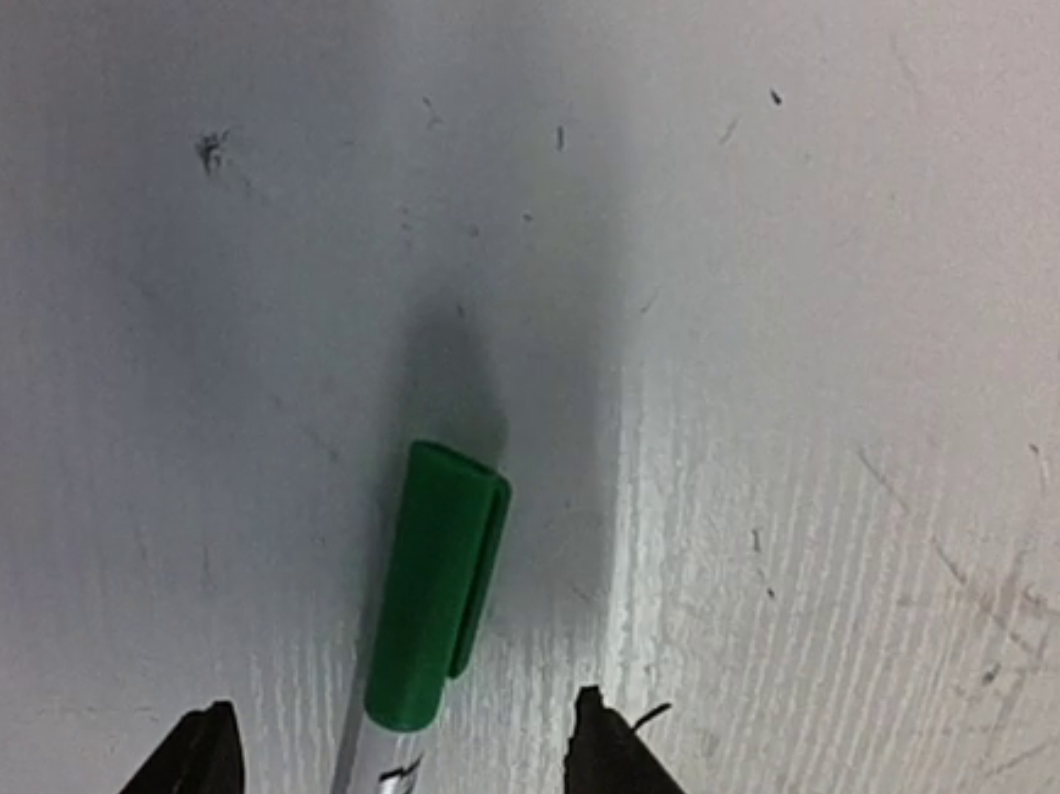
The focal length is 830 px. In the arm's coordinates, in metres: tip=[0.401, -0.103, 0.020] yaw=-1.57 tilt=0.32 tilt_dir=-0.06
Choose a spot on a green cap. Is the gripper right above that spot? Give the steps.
Green cap: pixel (457, 497)
Going straight down, the gripper lands at: (412, 675)
Offset right in the picture ≈ 0.006 m
Offset up in the picture ≈ 0.027 m
Picture right, in the arm's axes = (cos(yaw), sin(yaw)) = (cos(-1.57), sin(-1.57)) = (0.001, -1.000)
Picture up, in the arm's axes = (-sin(yaw), cos(yaw)) = (1.000, 0.001)
Move = offset right * picture right + offset up * picture up = 0.006 * (0.001, -1.000) + 0.027 * (1.000, 0.001) = (0.027, -0.006) m
Target = tip + move = (0.401, -0.103) + (0.027, -0.006) = (0.428, -0.109) m
Length of the move = sqrt(0.027^2 + (-0.006)^2) = 0.028 m
Lined up (within 0.02 m)? 0.028 >= 0.02, so no
